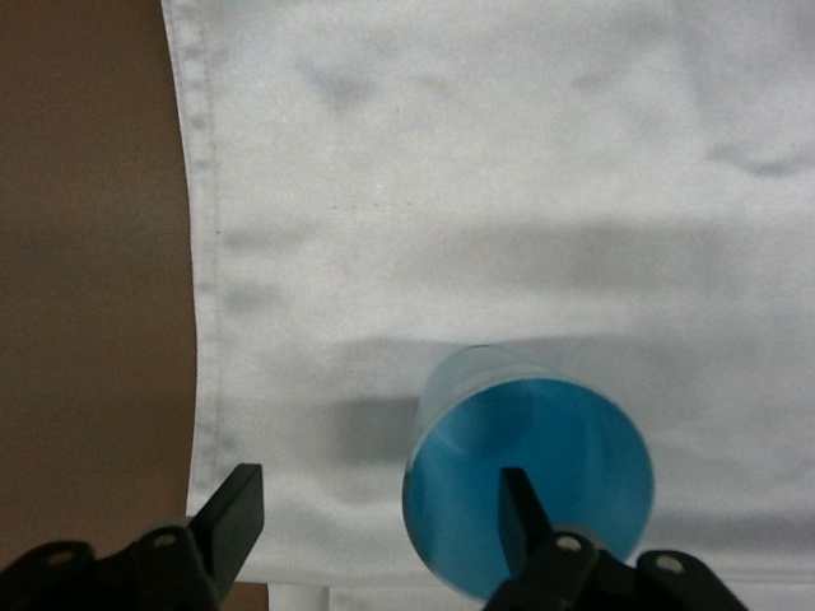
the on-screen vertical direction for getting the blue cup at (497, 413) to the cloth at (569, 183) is up
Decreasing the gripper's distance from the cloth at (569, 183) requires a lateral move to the right.
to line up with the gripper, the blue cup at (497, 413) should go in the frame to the left.
